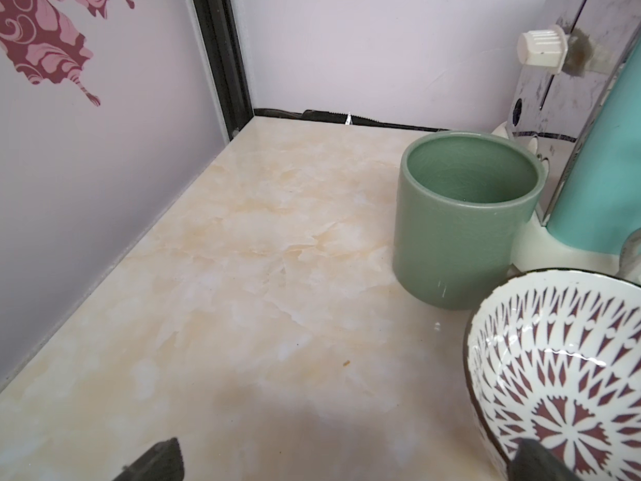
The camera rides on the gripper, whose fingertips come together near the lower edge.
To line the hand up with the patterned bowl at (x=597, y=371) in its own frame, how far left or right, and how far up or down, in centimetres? right: 12.3 centimetres, down: 3.0 centimetres
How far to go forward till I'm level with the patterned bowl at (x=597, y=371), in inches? approx. 2.6 inches
